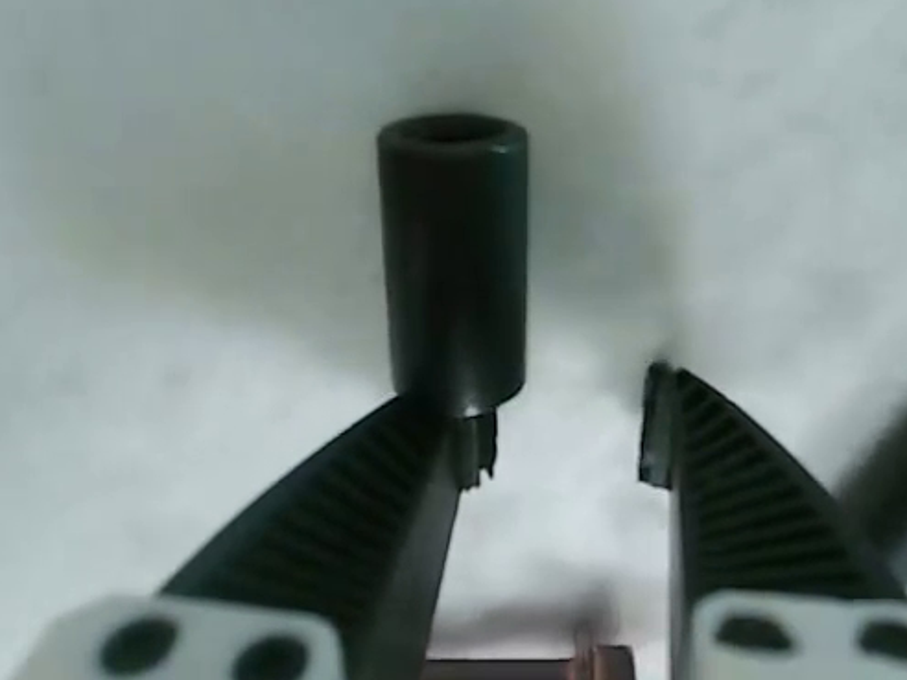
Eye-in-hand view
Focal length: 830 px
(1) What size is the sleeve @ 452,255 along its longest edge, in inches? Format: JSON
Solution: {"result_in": 1.6}
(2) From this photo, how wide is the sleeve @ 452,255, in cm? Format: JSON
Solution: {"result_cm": 1.8}
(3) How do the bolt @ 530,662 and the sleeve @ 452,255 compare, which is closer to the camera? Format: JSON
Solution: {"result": "sleeve"}
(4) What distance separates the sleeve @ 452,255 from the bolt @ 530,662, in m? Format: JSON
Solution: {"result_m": 0.081}
